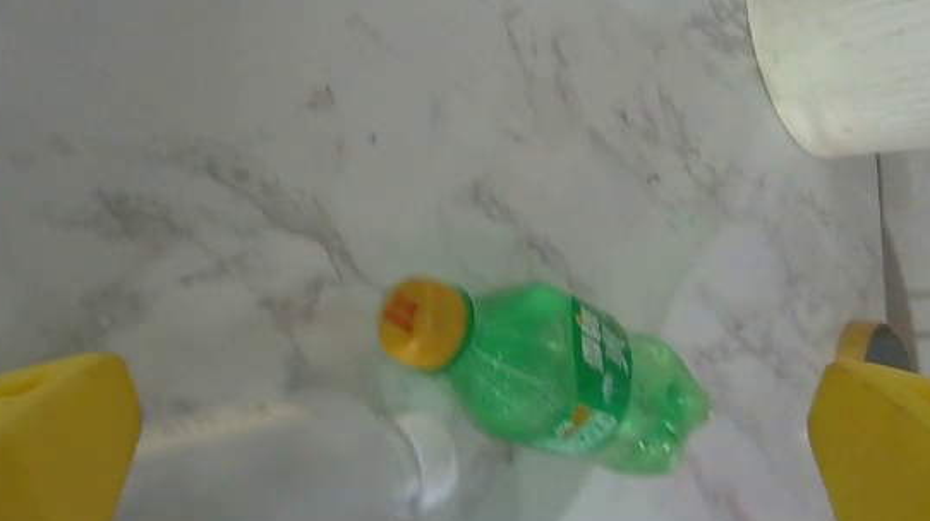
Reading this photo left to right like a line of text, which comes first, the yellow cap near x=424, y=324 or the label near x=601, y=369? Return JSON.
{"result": "the yellow cap"}
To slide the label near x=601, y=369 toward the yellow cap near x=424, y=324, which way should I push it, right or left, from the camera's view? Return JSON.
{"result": "left"}
